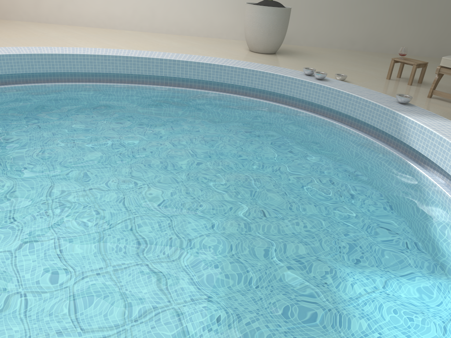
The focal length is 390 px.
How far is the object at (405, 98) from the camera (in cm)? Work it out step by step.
Edge pixels: (396, 96), (412, 98)
Actual size ≈ 14.8 cm
Apparent size = √((412 − 396)² + (98 − 96)²) = 16 px
Depth = focal length × actual size / apparent size = 390 × 14.8 / 16 = 360.8 cm
